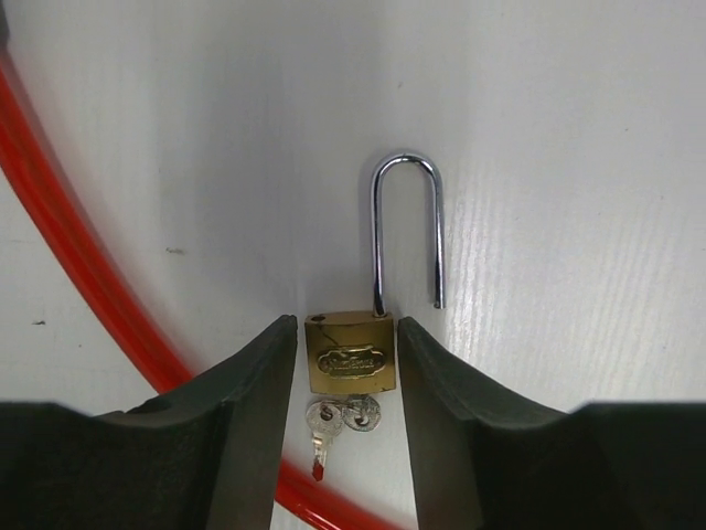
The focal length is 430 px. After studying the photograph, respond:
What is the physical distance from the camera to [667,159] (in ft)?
0.441

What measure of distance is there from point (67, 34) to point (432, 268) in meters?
0.141

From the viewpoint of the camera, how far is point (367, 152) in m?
0.139

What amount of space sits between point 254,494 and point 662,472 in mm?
78

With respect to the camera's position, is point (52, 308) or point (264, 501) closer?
point (264, 501)

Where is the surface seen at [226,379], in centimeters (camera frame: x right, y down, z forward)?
(-2.7, 2.3, 9.0)

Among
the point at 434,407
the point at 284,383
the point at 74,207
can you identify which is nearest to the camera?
the point at 434,407

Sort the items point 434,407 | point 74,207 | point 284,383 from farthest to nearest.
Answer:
point 74,207, point 284,383, point 434,407

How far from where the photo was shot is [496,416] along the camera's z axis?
0.218 feet

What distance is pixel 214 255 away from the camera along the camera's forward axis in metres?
0.150

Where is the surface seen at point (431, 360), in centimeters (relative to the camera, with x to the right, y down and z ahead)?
(1.8, 2.1, 10.1)

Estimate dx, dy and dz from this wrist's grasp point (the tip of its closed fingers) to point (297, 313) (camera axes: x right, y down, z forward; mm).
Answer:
(-17, -4, 4)

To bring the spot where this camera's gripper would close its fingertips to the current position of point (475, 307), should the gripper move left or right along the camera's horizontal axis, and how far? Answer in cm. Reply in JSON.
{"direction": "right", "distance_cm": 4.6}

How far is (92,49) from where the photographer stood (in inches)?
5.38

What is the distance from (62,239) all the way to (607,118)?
0.601 feet

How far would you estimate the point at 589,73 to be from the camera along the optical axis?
130mm

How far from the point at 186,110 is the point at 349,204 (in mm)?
61

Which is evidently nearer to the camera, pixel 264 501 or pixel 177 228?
pixel 264 501

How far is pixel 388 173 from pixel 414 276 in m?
0.036

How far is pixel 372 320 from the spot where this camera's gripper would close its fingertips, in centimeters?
1.2

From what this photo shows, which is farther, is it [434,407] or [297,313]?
[297,313]

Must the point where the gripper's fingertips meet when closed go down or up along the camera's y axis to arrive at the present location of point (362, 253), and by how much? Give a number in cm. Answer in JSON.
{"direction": "up", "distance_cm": 2.5}

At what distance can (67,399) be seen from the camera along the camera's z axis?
6.57 inches

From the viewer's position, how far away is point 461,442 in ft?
0.207

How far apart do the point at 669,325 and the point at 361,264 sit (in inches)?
4.29

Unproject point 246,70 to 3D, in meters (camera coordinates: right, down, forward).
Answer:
(-0.035, -0.064, 0.136)

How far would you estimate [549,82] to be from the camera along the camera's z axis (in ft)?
0.431
